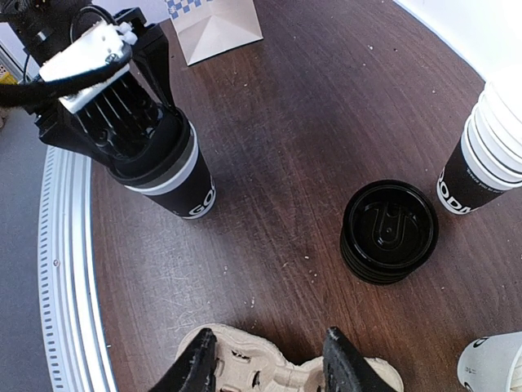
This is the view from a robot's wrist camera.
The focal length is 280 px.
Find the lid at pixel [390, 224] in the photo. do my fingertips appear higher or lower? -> lower
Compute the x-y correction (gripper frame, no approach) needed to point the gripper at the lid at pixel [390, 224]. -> right by 11.4 centimetres and down by 3.5 centimetres
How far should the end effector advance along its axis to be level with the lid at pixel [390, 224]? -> about 14.6 centimetres
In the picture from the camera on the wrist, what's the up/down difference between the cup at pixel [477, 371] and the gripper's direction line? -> down by 13.4 centimetres
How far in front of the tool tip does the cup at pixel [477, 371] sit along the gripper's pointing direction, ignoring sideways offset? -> about 2.6 centimetres
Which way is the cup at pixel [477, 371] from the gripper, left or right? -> right
